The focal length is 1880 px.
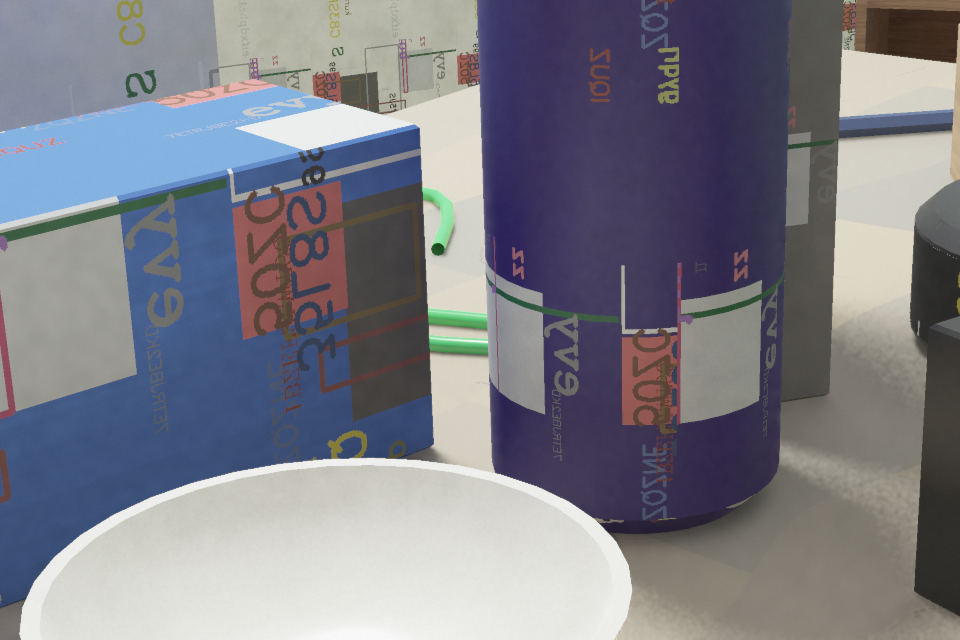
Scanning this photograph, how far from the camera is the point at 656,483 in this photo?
36.8 cm

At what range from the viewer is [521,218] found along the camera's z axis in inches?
14.18

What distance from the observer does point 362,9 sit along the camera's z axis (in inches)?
138.18

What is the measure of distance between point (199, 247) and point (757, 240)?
0.108 m

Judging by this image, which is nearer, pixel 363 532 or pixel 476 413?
pixel 363 532

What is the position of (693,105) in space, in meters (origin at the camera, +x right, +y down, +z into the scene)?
(0.039, -0.039, 0.343)

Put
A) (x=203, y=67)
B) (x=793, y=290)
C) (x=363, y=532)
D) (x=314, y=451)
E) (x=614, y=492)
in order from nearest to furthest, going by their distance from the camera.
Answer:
1. (x=363, y=532)
2. (x=614, y=492)
3. (x=314, y=451)
4. (x=793, y=290)
5. (x=203, y=67)

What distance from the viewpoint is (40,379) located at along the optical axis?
35.1cm

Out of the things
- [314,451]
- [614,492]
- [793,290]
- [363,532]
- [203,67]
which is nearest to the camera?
[363,532]

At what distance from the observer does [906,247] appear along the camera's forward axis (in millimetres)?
541

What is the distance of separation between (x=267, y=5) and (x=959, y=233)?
3079 mm

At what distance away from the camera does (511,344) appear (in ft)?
1.224

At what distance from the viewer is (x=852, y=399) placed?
43.9 centimetres

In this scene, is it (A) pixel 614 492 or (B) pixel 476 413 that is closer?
(A) pixel 614 492

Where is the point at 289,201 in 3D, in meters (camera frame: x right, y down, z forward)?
(-0.038, -0.024, 0.378)

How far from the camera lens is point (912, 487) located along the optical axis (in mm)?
395

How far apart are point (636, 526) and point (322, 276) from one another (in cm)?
8.2

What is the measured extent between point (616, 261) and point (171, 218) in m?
0.086

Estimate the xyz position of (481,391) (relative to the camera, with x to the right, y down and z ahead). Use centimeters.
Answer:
(0.0, 1.7, 45.1)

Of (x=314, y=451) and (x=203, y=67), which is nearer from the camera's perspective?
(x=314, y=451)

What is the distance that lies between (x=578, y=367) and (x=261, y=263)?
0.223ft

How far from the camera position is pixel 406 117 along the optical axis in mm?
699

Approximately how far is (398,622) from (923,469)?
0.099 meters
